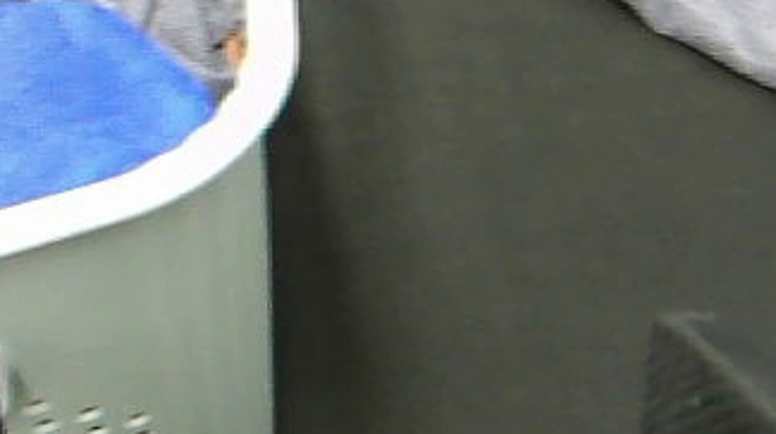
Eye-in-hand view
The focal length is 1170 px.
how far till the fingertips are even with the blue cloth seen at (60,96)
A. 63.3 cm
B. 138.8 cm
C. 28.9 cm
C
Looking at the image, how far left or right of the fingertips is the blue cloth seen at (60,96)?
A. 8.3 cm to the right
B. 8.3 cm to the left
B
